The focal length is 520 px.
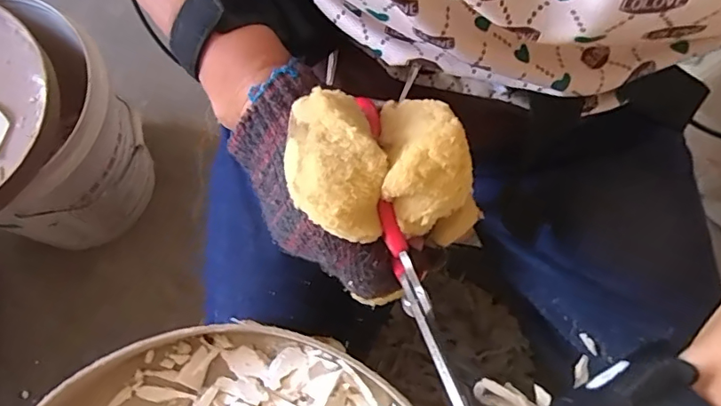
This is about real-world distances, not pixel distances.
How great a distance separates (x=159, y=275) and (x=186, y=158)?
214 mm

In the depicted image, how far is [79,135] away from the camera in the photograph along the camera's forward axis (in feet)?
1.869

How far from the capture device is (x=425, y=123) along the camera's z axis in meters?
0.223

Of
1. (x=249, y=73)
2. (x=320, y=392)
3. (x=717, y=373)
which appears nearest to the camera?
(x=717, y=373)

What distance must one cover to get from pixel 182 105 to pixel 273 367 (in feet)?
2.359

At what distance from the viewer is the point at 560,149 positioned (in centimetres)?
40.2

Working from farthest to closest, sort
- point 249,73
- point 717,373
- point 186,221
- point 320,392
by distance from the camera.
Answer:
point 186,221, point 320,392, point 249,73, point 717,373

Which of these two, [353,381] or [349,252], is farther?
[353,381]

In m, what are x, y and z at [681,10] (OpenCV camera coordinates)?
(0.110, -0.067, 0.194)

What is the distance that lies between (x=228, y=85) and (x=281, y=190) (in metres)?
0.066

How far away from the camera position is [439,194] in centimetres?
22.2

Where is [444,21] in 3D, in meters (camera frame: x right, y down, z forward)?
(0.034, -0.075, 0.221)

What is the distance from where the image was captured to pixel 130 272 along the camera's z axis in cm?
83.1

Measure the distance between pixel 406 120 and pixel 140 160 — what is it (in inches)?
25.81

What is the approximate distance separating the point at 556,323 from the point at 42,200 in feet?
1.839

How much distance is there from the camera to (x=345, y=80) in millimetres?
350

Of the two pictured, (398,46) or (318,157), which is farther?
(398,46)

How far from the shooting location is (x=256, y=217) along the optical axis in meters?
0.382

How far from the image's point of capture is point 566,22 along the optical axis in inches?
8.20

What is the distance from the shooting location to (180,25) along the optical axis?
0.267 m

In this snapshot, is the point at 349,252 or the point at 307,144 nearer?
the point at 307,144

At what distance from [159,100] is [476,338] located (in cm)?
68.5

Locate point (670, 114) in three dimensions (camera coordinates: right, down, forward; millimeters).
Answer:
(208, -61, 381)
